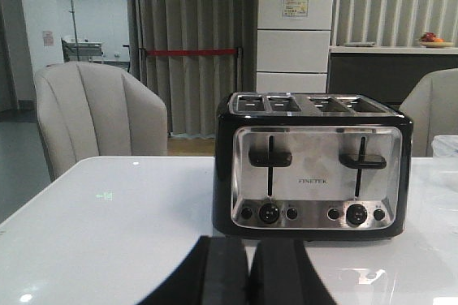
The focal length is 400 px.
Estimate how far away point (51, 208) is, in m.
0.643
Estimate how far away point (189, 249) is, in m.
0.524
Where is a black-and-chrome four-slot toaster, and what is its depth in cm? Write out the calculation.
Position in the image: (315, 166)
Opposite edges: (214, 164), (409, 169)
Apparent size = sqrt((409 - 214)^2 + (169 - 164)^2) = 195 px
True size: about 25.3 cm
Distance from the camera = focal length * true size / apparent size = 400 * 25.3 / 195 = 51.9 cm
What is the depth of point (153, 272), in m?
0.474
